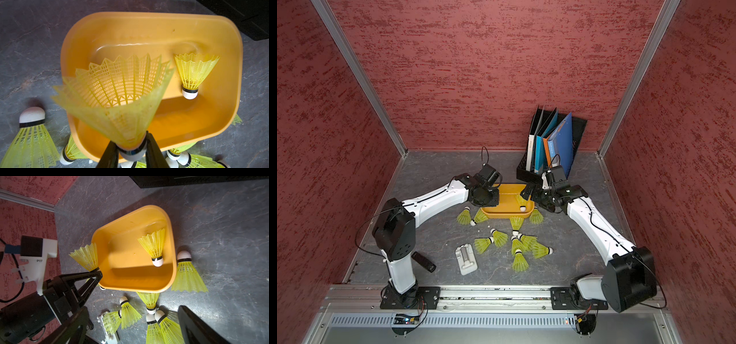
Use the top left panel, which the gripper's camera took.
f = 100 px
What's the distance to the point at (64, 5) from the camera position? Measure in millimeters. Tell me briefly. Along the camera's viewing axis, the point at (64, 5) is 144 mm out.
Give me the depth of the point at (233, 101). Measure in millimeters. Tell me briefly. The distance from the camera to the point at (233, 101) is 165 mm.
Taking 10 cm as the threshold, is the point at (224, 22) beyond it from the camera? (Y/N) Y
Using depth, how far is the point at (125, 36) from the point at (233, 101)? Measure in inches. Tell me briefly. The distance separating the point at (125, 36) and the point at (233, 101) is roughly 7.9 in.
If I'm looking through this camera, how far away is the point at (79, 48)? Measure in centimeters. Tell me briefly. The range from the camera to the point at (79, 48) is 11.2 cm.
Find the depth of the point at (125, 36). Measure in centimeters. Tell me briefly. The z-distance from the camera to the point at (125, 36) is 14.7 cm.
